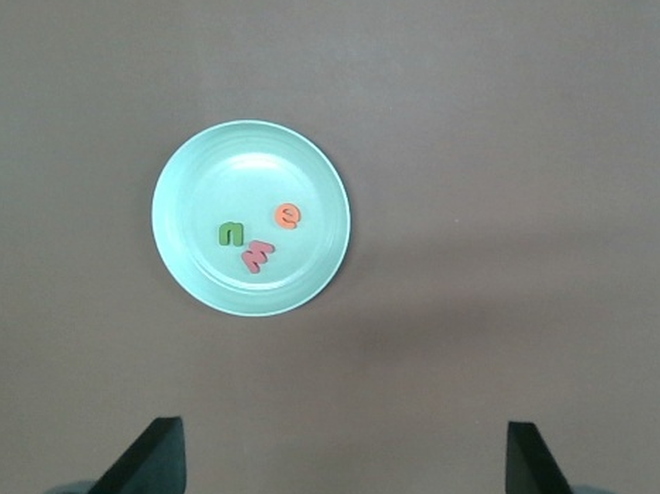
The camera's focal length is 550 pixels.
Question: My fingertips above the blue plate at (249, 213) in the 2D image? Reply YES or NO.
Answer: NO

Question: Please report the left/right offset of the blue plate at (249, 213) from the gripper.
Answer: Left: 12.8cm

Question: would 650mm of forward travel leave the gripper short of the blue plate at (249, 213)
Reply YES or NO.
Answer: NO

